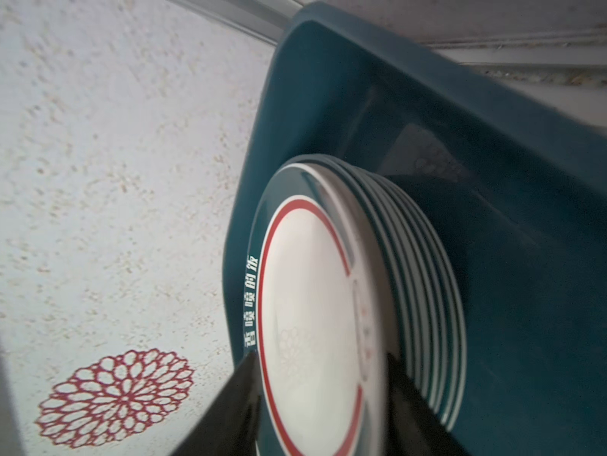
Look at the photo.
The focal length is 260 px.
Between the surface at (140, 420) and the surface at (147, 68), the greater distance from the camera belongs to the surface at (140, 420).
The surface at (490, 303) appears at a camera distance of 112 mm.
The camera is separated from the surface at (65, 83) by 209 mm.
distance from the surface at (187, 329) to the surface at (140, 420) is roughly 167 mm
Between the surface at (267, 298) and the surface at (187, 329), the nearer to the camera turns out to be the surface at (267, 298).
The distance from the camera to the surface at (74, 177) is 239 mm.
